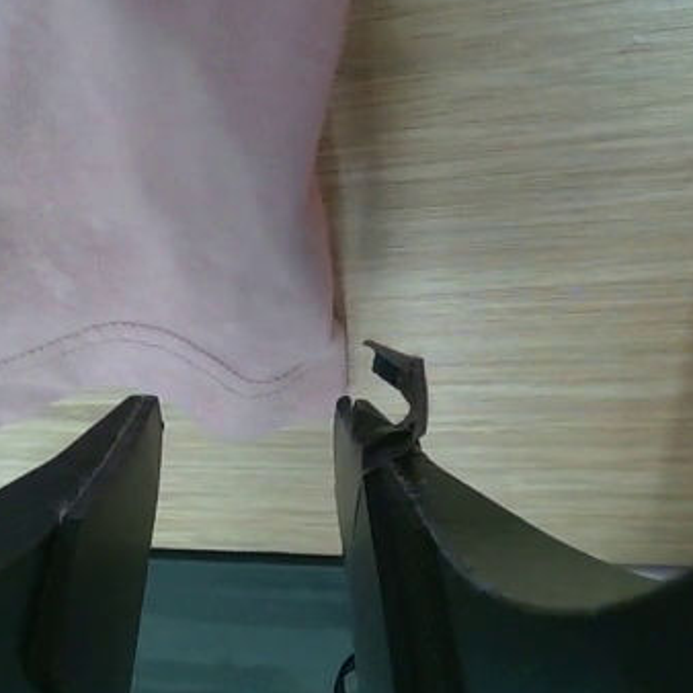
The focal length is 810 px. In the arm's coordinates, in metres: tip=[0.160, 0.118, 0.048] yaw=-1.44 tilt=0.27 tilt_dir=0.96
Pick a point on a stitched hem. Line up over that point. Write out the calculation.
Stitched hem: at (113, 365)
Where the gripper would land: (275, 314)
Gap right in the picture ≈ -0.041 m
Gap up in the picture ≈ -0.026 m
Picture right, in the arm's axes = (cos(yaw), sin(yaw)) = (cos(-1.44), sin(-1.44)) = (0.130, -0.991)
Picture up, in the arm's axes = (-sin(yaw), cos(yaw)) = (0.991, 0.130)
Move = gap right × picture right + gap up × picture up = -0.041 × (0.130, -0.991) + (-0.026) × (0.991, 0.130) = (-0.031, 0.037) m
Goal = tip + move = (0.160, 0.118) + (-0.031, 0.037) = (0.129, 0.155) m
Distance to move = √((-0.031)² + 0.037²) = 0.048 m
Lined up already (within 0.02 m)? 0.048 ≥ 0.02, so no
